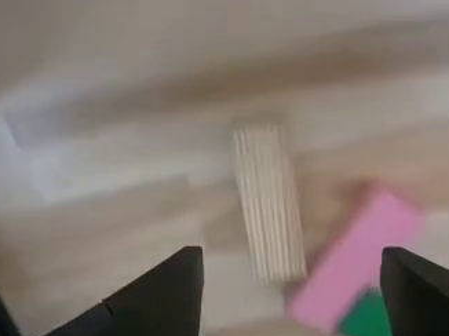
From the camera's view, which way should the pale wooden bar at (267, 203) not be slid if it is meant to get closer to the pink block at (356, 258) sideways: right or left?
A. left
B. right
A

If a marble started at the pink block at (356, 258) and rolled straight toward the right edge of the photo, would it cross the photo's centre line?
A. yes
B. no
B

